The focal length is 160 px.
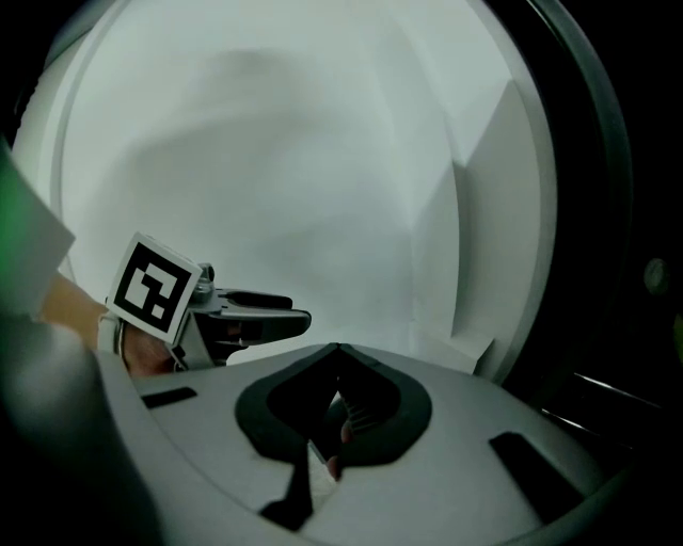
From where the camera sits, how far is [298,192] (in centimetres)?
30.6

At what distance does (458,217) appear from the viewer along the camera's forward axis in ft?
1.001

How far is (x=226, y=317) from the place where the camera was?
0.120 m

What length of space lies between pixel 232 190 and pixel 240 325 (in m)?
0.261

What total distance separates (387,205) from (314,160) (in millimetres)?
213

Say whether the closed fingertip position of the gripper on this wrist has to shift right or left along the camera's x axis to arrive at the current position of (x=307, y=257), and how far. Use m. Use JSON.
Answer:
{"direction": "left", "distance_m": 0.066}

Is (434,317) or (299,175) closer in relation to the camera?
(299,175)

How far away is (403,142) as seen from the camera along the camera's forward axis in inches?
13.65

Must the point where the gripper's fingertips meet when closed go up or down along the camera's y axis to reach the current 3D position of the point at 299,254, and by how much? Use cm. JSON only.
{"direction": "up", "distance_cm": 8.1}

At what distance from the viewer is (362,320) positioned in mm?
434

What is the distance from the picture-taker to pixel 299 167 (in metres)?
0.295

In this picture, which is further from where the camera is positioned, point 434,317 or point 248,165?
point 434,317

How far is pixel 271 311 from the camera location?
15.2cm

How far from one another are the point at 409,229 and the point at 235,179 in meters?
0.445

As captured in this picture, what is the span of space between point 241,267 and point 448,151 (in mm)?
496

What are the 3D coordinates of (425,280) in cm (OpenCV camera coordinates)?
(24.7, 3.9, 44.4)

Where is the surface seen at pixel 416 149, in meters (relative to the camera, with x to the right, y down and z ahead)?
(0.187, -0.295, 0.327)

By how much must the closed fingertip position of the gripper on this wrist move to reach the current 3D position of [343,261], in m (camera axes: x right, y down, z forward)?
(0.010, -0.067, 0.270)

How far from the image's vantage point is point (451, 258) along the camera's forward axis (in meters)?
0.349

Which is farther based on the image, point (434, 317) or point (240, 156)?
point (434, 317)

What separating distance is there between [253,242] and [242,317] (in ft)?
0.669

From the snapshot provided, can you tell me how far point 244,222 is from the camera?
275 mm

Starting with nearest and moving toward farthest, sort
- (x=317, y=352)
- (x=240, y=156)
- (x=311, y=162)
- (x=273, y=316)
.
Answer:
1. (x=317, y=352)
2. (x=273, y=316)
3. (x=240, y=156)
4. (x=311, y=162)

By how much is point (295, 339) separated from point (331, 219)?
29.5 centimetres

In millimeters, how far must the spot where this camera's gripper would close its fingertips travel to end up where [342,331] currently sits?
328

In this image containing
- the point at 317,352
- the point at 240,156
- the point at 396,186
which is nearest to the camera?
the point at 317,352

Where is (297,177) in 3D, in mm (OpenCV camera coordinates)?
(-91, -185, 298)
